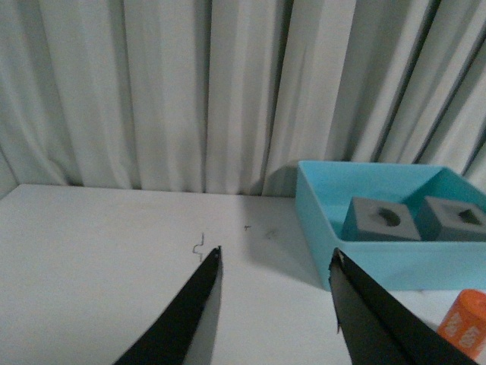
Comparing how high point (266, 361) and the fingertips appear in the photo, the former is lower.
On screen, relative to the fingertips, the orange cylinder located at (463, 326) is lower.
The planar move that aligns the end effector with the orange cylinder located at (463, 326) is 24.1 centimeters to the right and 23.7 centimeters down.
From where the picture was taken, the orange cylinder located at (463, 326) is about 34.0 centimeters away.
